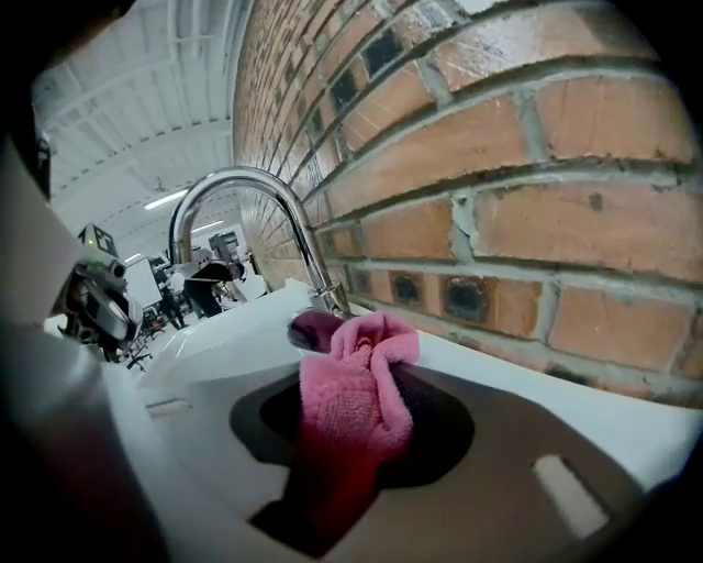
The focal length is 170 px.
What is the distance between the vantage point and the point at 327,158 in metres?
0.20

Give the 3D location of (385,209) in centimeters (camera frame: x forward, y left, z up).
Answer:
(16.2, -3.1, 7.2)

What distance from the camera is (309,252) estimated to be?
0.18 m

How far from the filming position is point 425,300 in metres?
0.16

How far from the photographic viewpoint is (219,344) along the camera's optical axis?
1.188ft

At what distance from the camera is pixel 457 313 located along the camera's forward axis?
0.440 feet

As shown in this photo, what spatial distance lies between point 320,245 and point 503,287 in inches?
11.63

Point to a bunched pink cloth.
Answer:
(357, 378)

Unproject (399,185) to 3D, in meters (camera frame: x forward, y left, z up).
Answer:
(0.137, -0.041, 0.086)

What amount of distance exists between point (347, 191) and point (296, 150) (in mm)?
185

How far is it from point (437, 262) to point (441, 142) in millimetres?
96

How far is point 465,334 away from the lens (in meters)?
0.13

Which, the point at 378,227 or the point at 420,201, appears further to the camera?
the point at 378,227

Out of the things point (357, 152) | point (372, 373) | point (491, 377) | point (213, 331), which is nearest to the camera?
point (372, 373)

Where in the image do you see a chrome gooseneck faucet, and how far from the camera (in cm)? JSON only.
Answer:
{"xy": [296, 213], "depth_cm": 16.1}

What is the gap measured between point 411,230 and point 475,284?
0.07 m

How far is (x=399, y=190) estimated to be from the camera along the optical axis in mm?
140

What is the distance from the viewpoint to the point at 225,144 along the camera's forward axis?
1776 millimetres

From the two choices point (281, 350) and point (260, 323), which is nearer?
point (281, 350)
